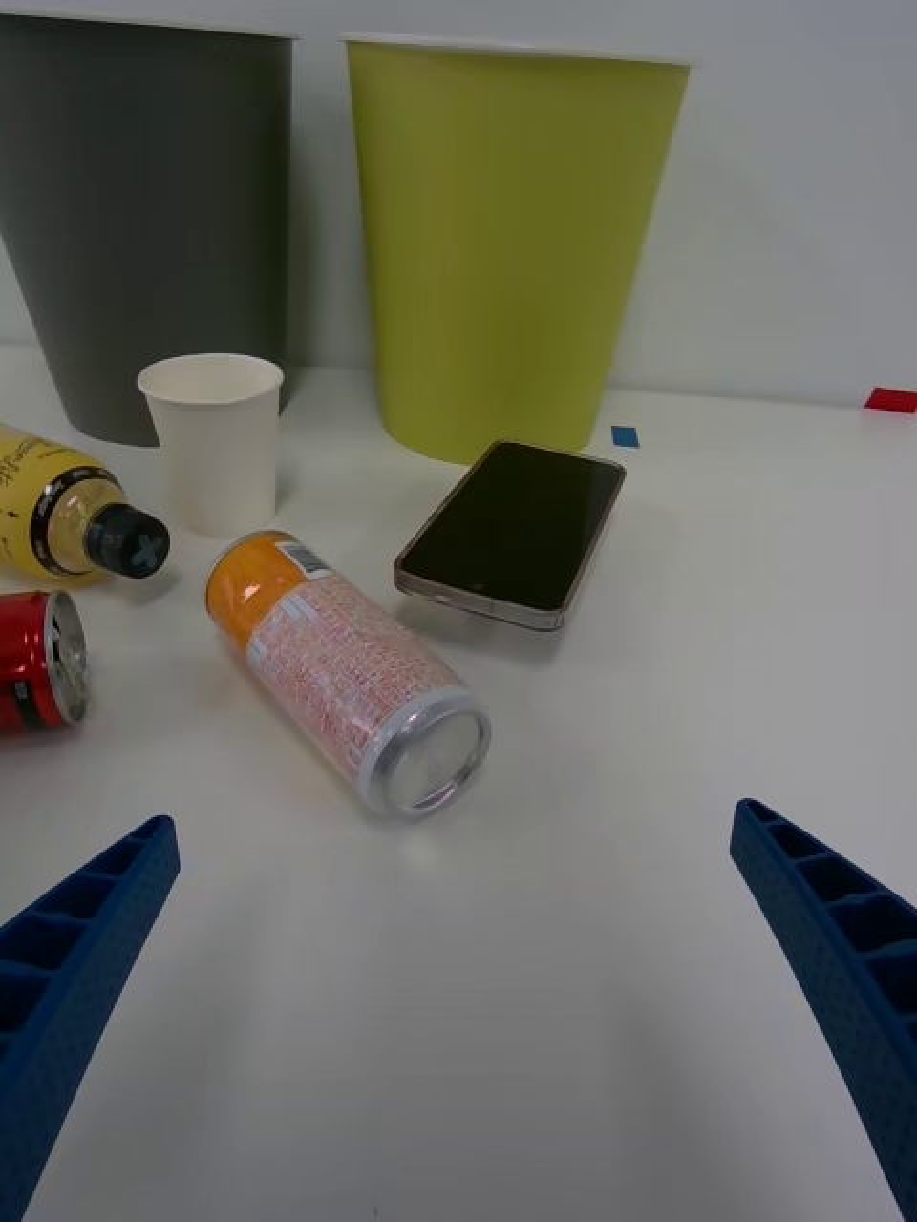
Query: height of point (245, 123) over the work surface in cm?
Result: 18.6 cm.
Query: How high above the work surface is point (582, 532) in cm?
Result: 3.9 cm.
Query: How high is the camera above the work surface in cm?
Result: 22.1 cm.
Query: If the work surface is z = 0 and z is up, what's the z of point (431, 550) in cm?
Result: 4.0 cm.
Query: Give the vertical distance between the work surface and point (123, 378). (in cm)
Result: 4.7 cm.
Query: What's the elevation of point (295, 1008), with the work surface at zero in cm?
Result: 0.0 cm.
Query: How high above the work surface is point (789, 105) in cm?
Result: 21.0 cm.
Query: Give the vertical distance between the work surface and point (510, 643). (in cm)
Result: 0.0 cm.
